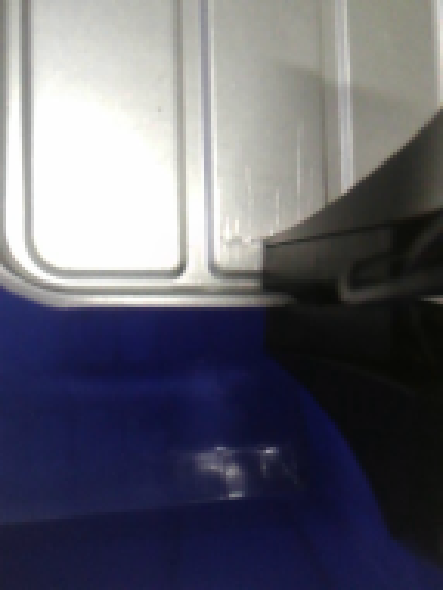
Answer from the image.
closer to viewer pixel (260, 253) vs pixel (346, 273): pixel (346, 273)
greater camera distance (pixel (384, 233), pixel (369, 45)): pixel (369, 45)
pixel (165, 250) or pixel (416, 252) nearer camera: pixel (416, 252)
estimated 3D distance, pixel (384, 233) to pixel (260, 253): 2.1 inches
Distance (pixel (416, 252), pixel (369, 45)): 4.0 inches
